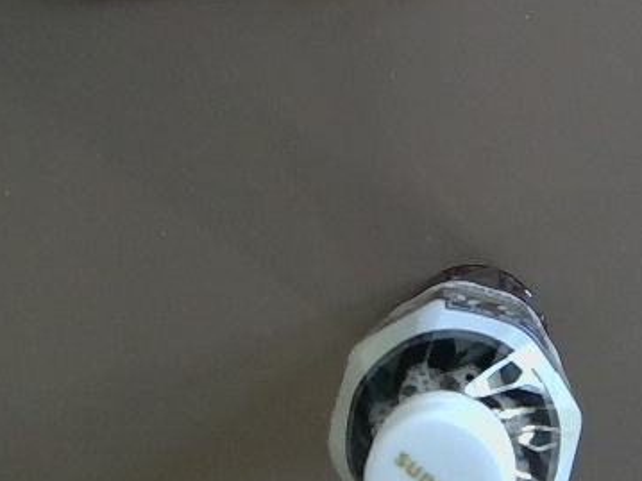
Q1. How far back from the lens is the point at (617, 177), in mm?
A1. 353 mm.

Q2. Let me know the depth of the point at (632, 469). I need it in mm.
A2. 355 mm.

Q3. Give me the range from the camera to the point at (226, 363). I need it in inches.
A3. 15.5 in.

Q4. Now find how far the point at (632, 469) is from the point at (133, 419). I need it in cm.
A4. 22.7 cm.

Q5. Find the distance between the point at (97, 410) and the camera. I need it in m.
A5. 0.408 m.

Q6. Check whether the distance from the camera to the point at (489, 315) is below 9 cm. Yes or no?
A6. No.

